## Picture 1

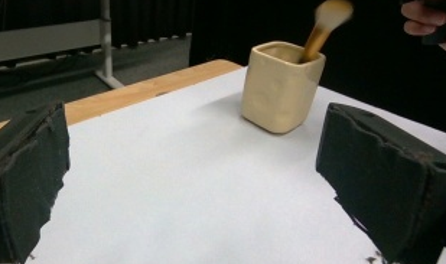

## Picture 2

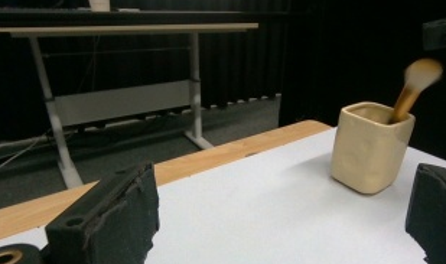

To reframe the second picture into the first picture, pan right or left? right
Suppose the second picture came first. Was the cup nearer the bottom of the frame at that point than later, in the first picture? yes
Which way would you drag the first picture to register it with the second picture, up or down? down
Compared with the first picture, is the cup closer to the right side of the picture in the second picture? yes
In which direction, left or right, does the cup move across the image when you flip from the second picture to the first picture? left
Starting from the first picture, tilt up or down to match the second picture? up
